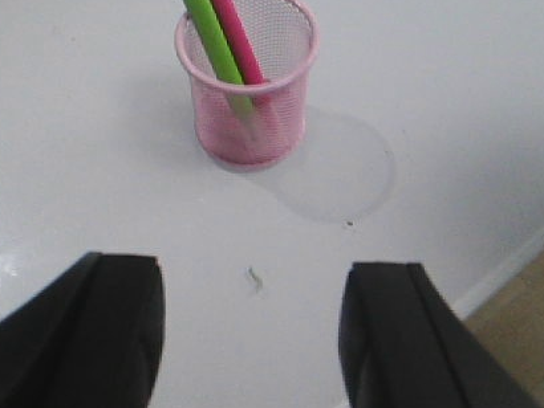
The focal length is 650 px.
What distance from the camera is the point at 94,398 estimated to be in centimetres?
8.1

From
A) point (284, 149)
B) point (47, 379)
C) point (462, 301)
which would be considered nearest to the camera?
point (47, 379)

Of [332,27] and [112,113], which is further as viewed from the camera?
[332,27]

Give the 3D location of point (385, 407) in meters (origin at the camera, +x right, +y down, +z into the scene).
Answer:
(0.014, 0.026, 0.085)

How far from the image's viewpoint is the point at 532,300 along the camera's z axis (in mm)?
1203

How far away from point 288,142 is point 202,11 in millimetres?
110

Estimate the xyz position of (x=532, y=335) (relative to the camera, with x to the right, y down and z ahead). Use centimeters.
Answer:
(45.3, 22.8, 117.4)

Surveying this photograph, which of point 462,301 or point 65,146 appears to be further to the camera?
point 65,146

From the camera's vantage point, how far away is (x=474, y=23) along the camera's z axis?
51.9 cm

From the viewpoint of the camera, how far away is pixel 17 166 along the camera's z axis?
17.92 inches

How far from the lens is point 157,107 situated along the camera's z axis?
478 mm

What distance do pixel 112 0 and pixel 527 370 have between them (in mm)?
952

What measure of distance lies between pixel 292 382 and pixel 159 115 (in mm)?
210

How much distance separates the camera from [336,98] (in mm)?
484

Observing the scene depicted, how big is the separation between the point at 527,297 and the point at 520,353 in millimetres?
103

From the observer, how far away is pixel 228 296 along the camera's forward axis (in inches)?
16.38

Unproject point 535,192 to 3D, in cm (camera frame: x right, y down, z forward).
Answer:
(18.0, -0.8, 45.2)

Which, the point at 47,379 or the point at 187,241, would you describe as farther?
the point at 187,241

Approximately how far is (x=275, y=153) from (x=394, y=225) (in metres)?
0.094

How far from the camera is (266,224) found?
43.8 cm

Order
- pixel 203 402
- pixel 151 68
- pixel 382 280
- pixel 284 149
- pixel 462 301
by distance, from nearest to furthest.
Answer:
pixel 382 280 → pixel 203 402 → pixel 462 301 → pixel 284 149 → pixel 151 68

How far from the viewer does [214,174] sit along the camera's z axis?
454 millimetres
